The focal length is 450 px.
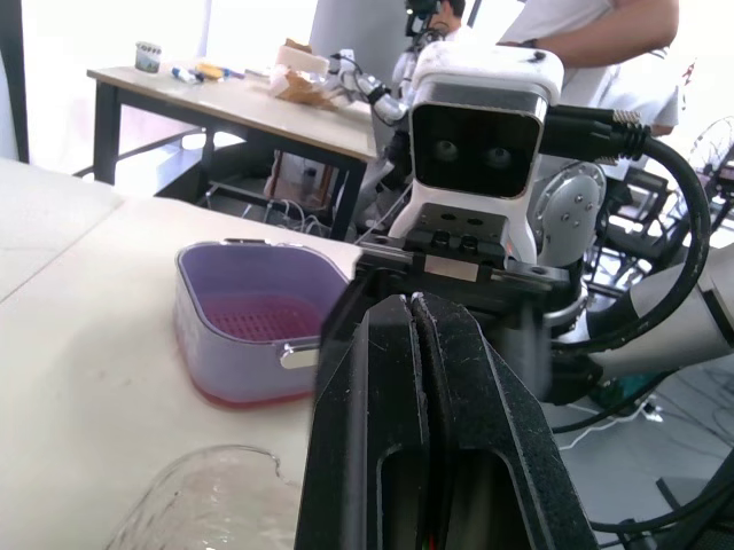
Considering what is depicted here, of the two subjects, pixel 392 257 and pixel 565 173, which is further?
pixel 565 173

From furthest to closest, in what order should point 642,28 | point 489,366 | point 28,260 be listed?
point 642,28, point 28,260, point 489,366

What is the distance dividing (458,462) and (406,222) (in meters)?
0.133

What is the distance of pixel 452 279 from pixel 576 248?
157mm

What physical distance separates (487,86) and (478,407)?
0.108 m

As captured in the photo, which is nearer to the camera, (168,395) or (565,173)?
(565,173)

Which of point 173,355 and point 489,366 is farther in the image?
point 173,355

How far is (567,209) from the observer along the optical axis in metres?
0.257

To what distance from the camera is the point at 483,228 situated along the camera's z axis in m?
0.165

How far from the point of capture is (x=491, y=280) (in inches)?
6.13

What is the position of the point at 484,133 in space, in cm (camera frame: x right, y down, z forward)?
(3.6, -4.5, 14.1)

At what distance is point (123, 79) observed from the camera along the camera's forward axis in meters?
1.066

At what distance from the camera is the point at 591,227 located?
27.5 cm

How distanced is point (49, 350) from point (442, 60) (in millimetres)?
357

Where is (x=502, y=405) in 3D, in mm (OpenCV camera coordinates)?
(19, 18, 62)

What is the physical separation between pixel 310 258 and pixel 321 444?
393mm

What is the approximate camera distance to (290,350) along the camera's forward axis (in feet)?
1.050

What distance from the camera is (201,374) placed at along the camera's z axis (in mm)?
330

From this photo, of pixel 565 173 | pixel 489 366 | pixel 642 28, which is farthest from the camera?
pixel 642 28

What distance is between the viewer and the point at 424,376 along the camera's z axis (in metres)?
0.067

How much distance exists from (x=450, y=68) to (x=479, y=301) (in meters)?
0.076

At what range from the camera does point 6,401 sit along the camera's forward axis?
294 millimetres

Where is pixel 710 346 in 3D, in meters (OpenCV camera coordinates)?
(0.212, 0.044, 0.276)
